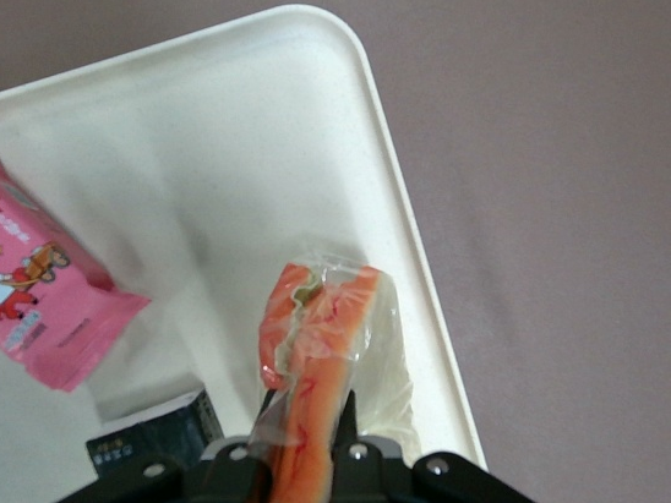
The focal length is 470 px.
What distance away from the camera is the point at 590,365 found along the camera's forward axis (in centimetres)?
23.8

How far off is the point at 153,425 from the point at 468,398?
15.1cm

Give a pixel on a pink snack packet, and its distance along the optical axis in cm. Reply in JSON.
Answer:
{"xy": [20, 288], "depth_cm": 19.9}

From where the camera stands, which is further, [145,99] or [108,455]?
[145,99]

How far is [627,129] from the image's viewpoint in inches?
9.13

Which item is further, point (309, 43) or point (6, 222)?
point (309, 43)

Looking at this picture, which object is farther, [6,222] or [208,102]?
[208,102]

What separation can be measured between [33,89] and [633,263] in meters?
0.31

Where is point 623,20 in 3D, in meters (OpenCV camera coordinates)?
(0.143, -0.115, 0.229)

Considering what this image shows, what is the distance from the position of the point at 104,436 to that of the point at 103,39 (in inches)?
7.38

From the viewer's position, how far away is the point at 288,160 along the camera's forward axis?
0.23 metres

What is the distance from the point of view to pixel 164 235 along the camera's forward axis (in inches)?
9.18

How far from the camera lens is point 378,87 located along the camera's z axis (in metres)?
0.23

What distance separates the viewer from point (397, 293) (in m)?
0.23

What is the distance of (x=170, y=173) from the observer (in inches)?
9.13

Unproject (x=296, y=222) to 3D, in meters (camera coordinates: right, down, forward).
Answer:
(-0.019, -0.015, 0.233)

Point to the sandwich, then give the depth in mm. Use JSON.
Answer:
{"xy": [320, 361], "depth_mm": 144}

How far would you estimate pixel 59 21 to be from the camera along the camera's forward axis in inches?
9.03

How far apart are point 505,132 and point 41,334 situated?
232 mm
